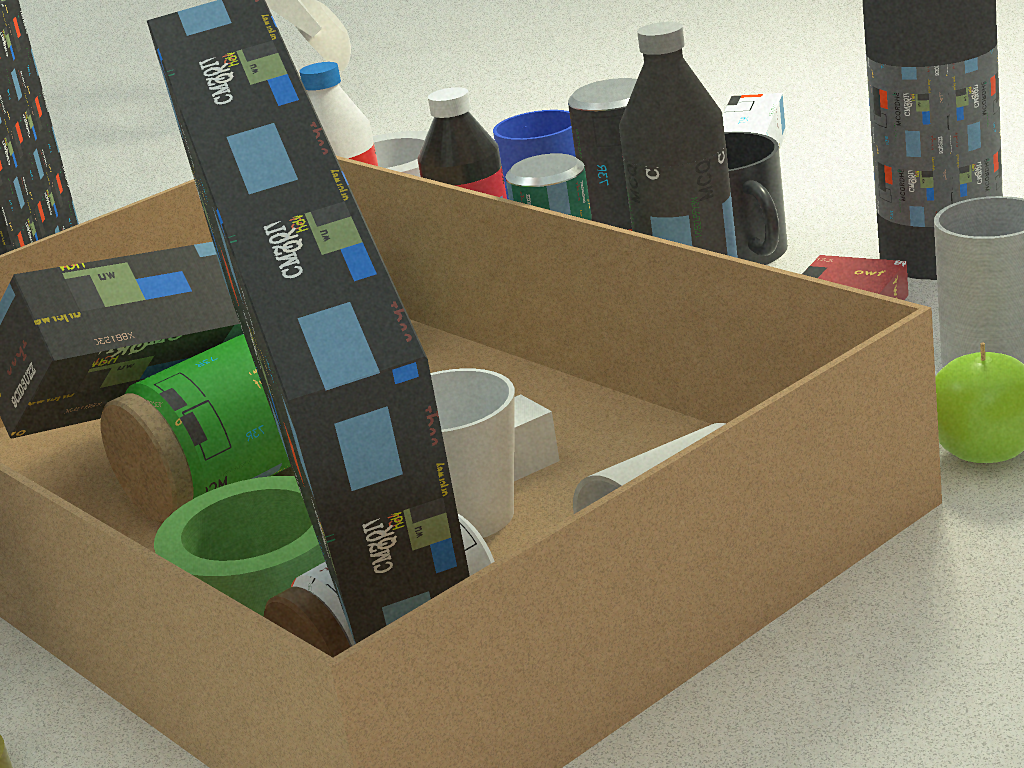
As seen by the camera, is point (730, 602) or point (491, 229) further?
point (491, 229)

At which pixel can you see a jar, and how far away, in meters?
[192, 430], 1.087 meters

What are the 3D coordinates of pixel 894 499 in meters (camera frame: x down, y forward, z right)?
(0.062, 0.992, 0.206)

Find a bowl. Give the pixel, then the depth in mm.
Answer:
[329,35], 1787 mm

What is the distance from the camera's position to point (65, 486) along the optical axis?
1197 millimetres

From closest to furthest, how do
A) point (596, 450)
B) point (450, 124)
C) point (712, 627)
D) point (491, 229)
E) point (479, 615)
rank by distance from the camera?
point (479, 615) → point (712, 627) → point (596, 450) → point (491, 229) → point (450, 124)

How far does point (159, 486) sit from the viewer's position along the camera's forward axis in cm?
109.8

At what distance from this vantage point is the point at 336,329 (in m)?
0.768

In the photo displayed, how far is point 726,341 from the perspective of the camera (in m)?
1.100

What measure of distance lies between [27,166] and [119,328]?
41.2cm

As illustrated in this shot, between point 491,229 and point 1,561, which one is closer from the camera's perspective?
point 1,561

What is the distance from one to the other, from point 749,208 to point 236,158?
0.570 m

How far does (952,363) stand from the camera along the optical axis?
1048 mm

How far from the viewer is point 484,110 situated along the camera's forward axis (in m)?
1.801

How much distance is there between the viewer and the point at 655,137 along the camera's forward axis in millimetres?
1209

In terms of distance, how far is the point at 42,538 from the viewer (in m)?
0.956

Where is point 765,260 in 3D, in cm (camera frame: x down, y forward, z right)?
(-9.1, 135.6, 18.7)

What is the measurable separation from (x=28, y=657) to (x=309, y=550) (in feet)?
0.583

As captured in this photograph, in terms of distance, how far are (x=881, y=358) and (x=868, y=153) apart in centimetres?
61.8
